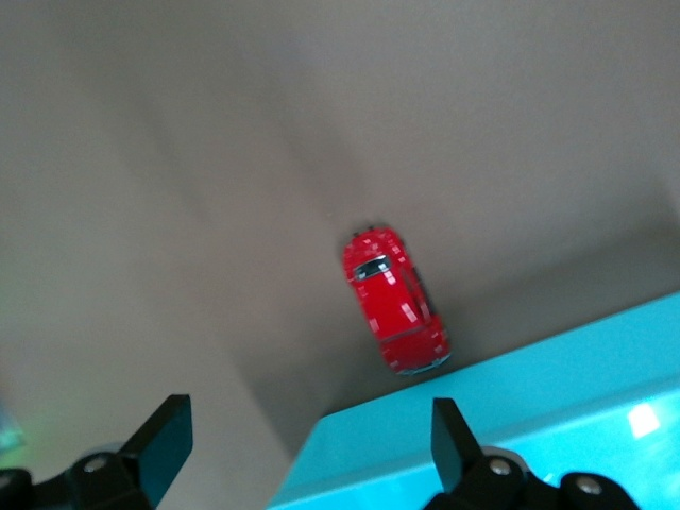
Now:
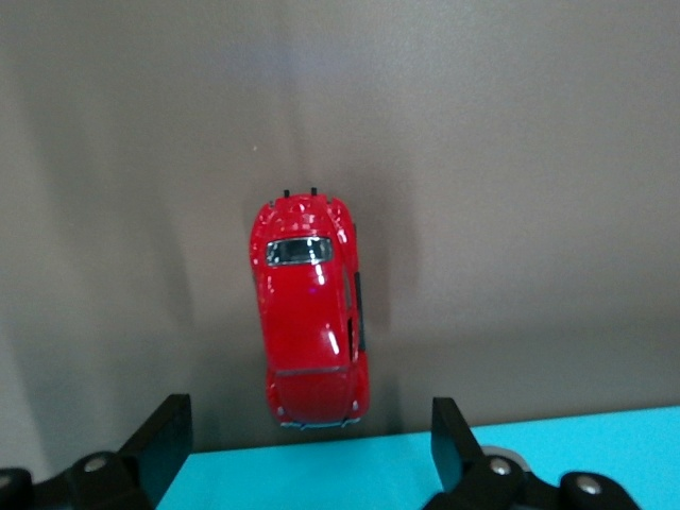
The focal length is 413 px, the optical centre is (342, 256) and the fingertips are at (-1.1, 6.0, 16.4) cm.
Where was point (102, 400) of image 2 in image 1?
[293, 386]
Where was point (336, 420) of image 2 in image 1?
[429, 363]
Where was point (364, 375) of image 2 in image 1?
[440, 328]
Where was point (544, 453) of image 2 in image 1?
[579, 352]
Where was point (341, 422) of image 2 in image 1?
[434, 363]
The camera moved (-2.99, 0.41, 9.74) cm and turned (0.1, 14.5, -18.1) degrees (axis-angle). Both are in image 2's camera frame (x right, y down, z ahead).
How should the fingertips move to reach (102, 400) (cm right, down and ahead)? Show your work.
Match in image 1: (293, 386)
Lens distortion: small
Corrected for the turn = (293, 386) rotated by (-0.1, -14.5, 18.1) degrees = (140, 356)
Parallax in y = 356 - 400 = -44 px
Pixels from centre = 356 - 256 = 100 px
Depth = (focal length * move down - pixels from centre * move ahead) / parallax = (413 * 0.41 - 100 * 9.74) / (-44) = (169.33 - 974) / (-44) = -804.67 / (-44) = 18.3 cm
Right of the camera: about -10.8 cm
Down from the camera: about 6.4 cm
From the fingertips = (right, down, depth) - fingertips = (-10.8, 6.4, 18.3) - (-1.1, 6.0, 16.4) = (-9.7, 0.4, 1.9) cm
Between the fingers? no
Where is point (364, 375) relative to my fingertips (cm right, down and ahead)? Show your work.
Match in image 1: (440, 328)
Lens distortion: small
Corrected for the turn = (440, 328) rotated by (-0.1, -14.5, 18.1) degrees = (309, 337)
Parallax in x = 309 - 364 = -55 px
Pixels from centre = 309 - 342 = -33 px
Depth = (focal length * move right - pixels from centre * move ahead) / parallax = (413 * (-2.99) - (-33) * 9.74) / (-55) = (-1234.87 - (-321.42)) / (-55) = -913.45 / (-55) = 16.6 cm
Right of the camera = (x - centre x) * depth / focal length = (364 - 342) * 16.6 / 413 = 0.9 cm
Down from the camera = (y - centre y) * depth / focal length = (375 - 256) * 16.6 / 413 = 4.8 cm
From the fingertips = (right, down, depth) - fingertips = (0.9, 4.8, 16.6) - (-1.1, 6.0, 16.4) = (2.0, -1.2, 0.2) cm
Between the fingers? maybe
